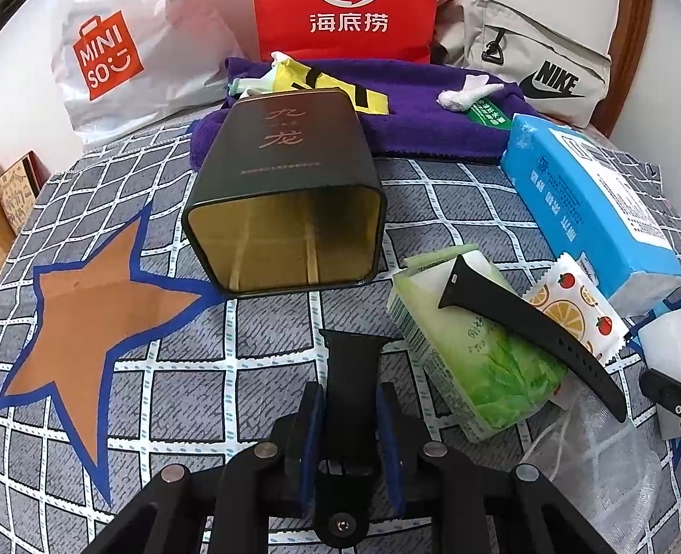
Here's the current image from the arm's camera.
the point at x=333, y=202 observed depth:
11.2 cm
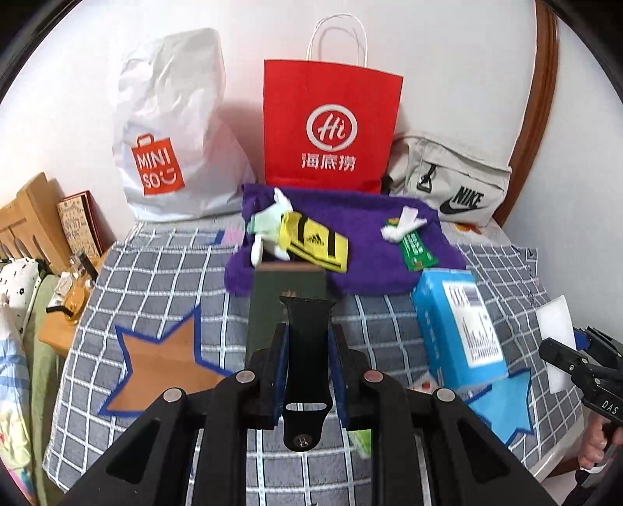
the point at x=199, y=148 observed depth:
27.6 cm
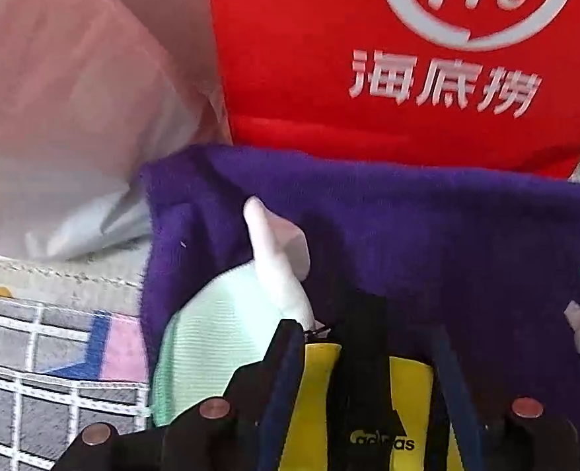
the point at x=255, y=304 observed depth:
16.5 cm
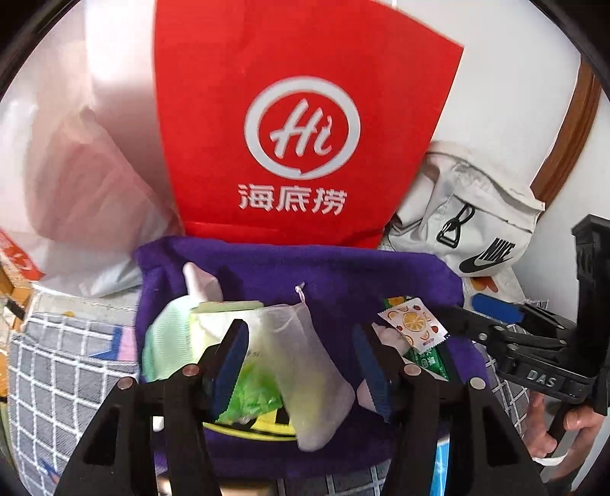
the point at x=245, y=293 observed depth:
23.4 cm
